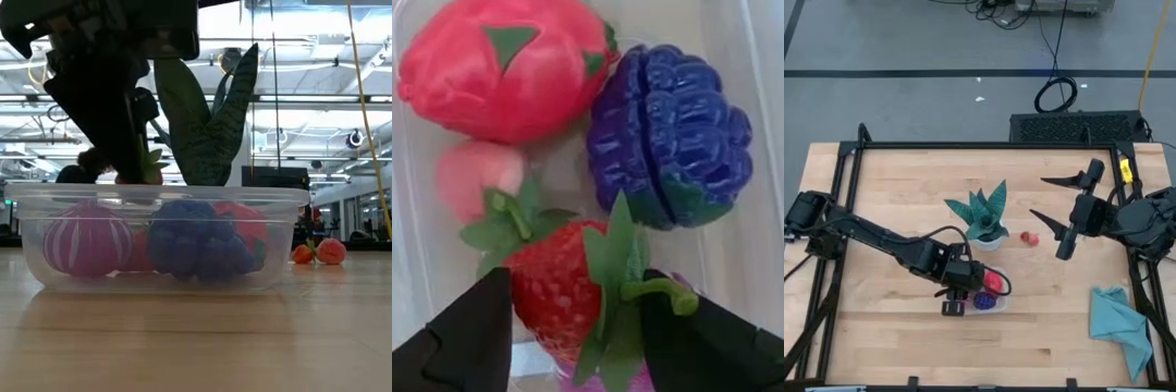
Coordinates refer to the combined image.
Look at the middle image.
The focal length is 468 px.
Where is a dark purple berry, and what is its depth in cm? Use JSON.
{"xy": [667, 136], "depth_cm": 13.0}
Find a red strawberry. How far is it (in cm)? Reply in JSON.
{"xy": [564, 288], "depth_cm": 10.3}
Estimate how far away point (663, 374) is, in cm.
9.0
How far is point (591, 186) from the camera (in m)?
0.171
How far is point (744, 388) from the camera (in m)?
0.063
